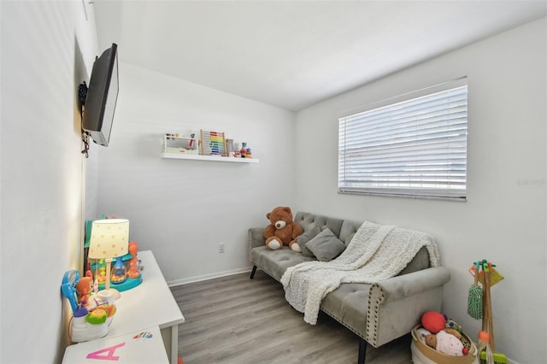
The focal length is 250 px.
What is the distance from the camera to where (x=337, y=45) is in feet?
6.97

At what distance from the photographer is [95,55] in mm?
2072

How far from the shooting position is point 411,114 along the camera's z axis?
2.43m

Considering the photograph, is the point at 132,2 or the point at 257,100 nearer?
the point at 132,2

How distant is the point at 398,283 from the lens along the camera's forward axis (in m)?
1.72

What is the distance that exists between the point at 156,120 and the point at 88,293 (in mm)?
2157

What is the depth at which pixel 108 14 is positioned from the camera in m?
1.88

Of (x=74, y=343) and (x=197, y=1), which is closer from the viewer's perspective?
(x=74, y=343)

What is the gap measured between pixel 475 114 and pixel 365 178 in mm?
1168

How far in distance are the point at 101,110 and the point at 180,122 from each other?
6.36ft

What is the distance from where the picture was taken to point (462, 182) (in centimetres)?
205

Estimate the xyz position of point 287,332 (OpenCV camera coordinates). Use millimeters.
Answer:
(119, 1269, 2115)

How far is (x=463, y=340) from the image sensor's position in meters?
1.74

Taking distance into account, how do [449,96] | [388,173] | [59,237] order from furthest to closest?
[388,173] → [449,96] → [59,237]

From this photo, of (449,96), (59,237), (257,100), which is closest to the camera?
(59,237)

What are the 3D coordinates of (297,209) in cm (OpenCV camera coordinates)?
(37, 44, 395)

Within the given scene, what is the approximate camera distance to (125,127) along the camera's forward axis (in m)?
2.70

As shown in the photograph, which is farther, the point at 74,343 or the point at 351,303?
the point at 351,303

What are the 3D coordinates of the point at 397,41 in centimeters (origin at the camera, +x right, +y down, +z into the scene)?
(100, -113, 202)

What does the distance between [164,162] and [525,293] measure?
335 cm

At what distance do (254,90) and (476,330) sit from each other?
3.20 meters

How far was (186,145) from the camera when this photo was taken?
9.73ft

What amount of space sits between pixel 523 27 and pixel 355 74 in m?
1.25
